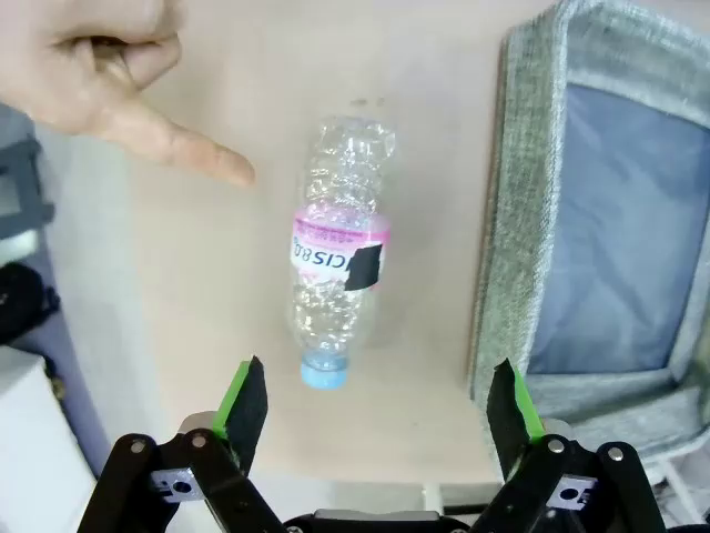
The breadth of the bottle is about 0.053 m.
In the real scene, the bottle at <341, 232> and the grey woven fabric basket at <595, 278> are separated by 0.186 m, point to point.
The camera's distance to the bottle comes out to 0.212 m.
